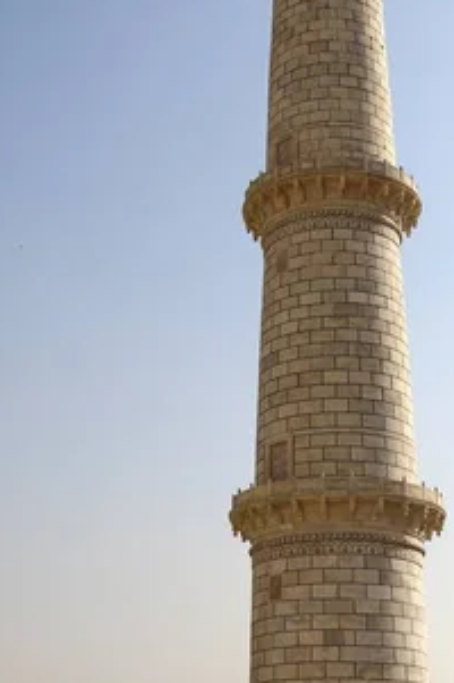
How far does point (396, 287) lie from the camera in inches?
1097

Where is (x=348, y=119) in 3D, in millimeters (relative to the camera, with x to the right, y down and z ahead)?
(2499, -4579, 28244)

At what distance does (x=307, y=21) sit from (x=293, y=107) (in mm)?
1968

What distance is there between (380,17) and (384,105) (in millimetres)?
2246

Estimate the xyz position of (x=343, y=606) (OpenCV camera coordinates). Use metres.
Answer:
(2.17, 4.92, 25.03)

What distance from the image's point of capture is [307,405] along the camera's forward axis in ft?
86.4

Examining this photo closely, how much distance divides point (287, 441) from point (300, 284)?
322 cm

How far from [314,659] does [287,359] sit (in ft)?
19.4

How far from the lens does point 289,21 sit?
29.5 metres

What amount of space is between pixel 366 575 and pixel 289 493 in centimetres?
210

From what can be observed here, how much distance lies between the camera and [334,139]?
27998 millimetres

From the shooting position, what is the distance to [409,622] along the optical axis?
83.8ft

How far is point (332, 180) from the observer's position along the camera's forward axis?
90.1 feet

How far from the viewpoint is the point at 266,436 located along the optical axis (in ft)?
88.5

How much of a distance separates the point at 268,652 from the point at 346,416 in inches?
186

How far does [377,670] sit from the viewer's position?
24720 millimetres

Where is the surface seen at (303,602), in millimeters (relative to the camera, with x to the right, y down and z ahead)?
(1422, 4878, 25210)

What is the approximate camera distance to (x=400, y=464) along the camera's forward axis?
86.6ft
